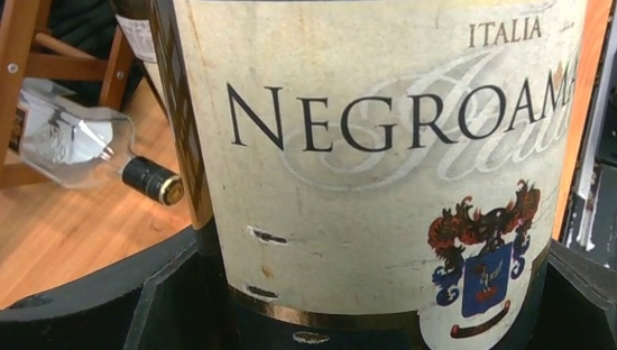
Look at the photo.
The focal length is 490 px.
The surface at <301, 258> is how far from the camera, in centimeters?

~7 cm

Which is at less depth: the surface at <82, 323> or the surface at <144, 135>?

The surface at <82, 323>

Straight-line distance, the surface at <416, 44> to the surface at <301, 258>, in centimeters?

~3 cm

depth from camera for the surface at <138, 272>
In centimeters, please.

~10 cm

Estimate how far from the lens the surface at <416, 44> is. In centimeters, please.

~6 cm

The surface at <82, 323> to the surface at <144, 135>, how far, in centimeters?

~53 cm

